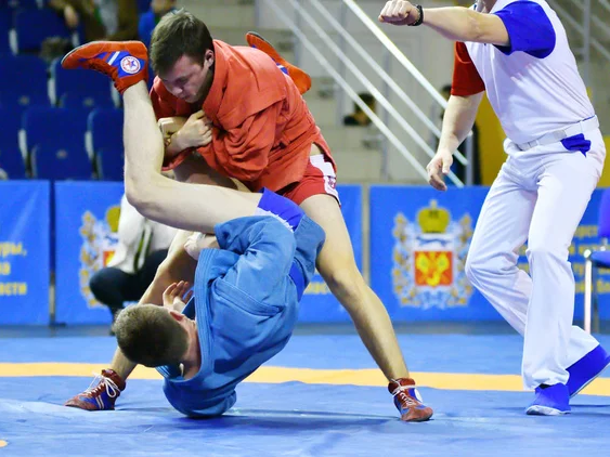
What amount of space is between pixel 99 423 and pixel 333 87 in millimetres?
11869

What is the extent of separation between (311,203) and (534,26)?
961 millimetres

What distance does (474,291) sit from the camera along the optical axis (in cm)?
1244

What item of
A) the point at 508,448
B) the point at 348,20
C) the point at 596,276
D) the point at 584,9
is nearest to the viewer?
the point at 508,448

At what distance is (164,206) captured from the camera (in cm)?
571

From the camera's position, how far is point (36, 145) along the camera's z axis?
1423cm

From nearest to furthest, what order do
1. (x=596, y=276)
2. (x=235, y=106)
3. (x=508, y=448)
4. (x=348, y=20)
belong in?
(x=508, y=448) → (x=235, y=106) → (x=596, y=276) → (x=348, y=20)

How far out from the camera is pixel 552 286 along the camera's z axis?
6.14m

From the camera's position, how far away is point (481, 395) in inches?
272

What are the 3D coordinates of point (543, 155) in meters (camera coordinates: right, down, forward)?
(0.83, -0.25, 6.30)

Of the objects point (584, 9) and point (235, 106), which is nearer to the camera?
point (235, 106)

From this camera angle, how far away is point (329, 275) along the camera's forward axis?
6.02 m

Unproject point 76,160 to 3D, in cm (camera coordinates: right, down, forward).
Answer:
(-182, -54, 1440)

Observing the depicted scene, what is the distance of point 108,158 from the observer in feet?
46.6

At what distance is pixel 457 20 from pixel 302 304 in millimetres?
6642

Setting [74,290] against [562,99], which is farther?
[74,290]

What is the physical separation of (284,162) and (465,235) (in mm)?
6320

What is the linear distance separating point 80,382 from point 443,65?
12792mm

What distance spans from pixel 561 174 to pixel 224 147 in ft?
3.94

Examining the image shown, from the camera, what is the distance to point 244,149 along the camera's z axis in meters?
5.76

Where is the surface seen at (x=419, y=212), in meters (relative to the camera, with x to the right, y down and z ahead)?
(0.79, -0.11, 12.44)

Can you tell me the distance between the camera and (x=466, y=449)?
15.6ft

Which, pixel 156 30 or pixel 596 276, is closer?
pixel 156 30
